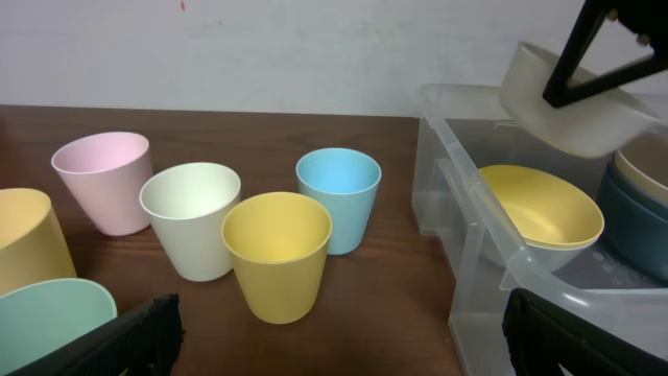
<question>In this wrist-camera shot, is the dark blue bowl @ (637, 228) to the right or the left of the container @ (472, 139)?
a) left
b) right</question>
<answer>b)</answer>
<question>Ignoring horizontal offset, is the container @ (472, 139) down or up from the dark blue bowl @ (637, 228) in the frame?
a) down
b) up</question>
<answer>b)</answer>
